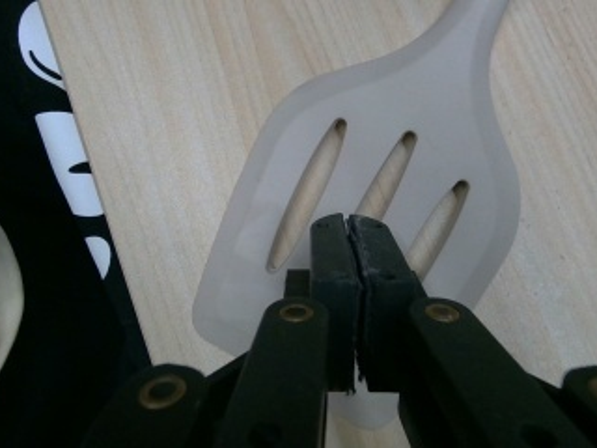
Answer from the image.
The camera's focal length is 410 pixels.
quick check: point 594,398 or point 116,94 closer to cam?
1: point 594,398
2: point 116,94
1

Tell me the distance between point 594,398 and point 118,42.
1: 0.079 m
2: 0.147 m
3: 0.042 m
2

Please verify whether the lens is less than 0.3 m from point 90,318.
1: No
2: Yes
2

